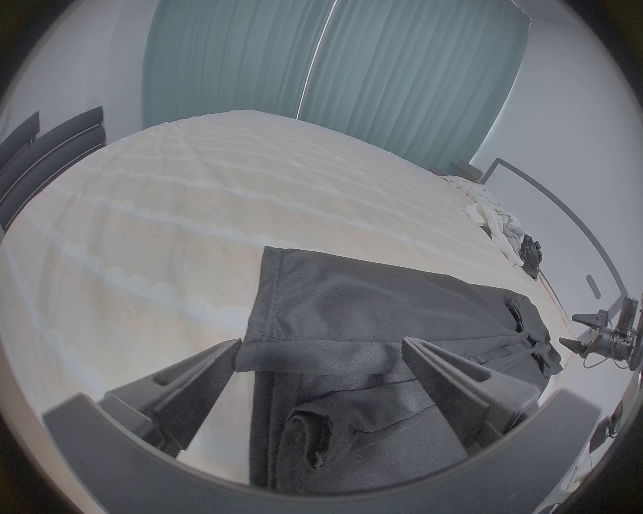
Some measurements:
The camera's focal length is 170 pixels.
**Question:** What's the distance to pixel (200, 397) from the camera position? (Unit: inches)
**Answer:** Pixel (200, 397) sits about 2.0 in away.

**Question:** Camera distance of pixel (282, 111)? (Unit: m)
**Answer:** 1.163 m, roughly.

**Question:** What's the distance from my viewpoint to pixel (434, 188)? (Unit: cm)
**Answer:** 65.6 cm or so.

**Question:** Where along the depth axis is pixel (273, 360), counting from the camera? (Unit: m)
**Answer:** 0.089 m from the camera.

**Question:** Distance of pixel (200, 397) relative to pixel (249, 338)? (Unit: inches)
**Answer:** Approximately 2.0 in.

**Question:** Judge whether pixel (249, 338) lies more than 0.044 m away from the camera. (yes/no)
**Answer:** yes

